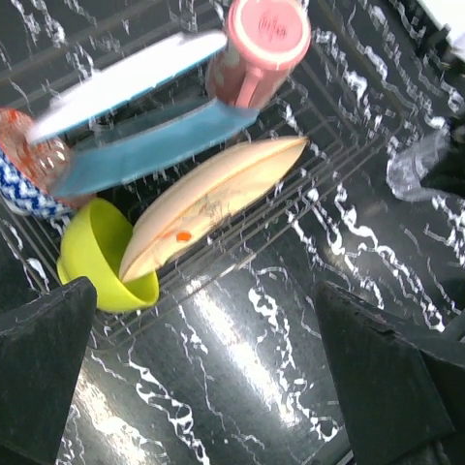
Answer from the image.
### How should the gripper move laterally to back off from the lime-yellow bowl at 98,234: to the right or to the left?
right

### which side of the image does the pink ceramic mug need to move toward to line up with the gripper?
left

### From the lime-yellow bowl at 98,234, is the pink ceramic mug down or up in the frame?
up

